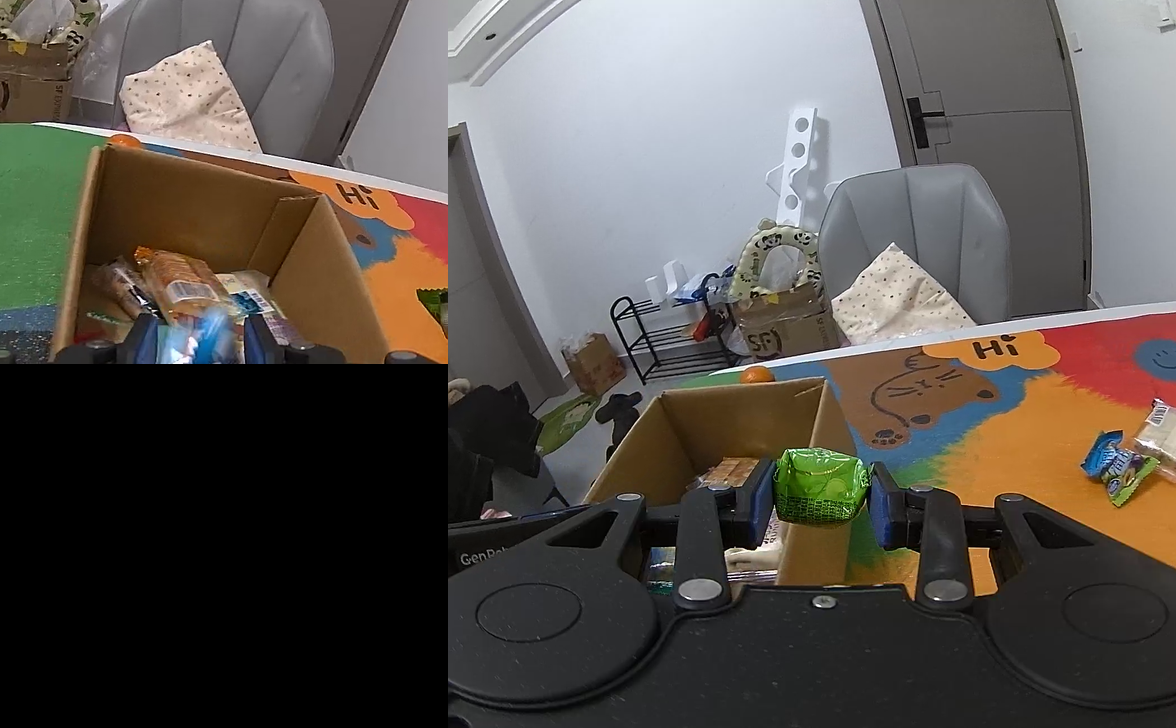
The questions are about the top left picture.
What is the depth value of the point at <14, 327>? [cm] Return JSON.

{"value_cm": 26.6}

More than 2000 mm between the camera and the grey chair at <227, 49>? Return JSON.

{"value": false}

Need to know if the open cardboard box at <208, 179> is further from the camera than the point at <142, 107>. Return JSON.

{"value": false}

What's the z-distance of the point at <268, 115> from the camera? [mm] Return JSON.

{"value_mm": 1072}

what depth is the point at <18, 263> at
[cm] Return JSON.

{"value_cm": 31.2}

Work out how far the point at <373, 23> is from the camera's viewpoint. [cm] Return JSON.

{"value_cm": 195.2}

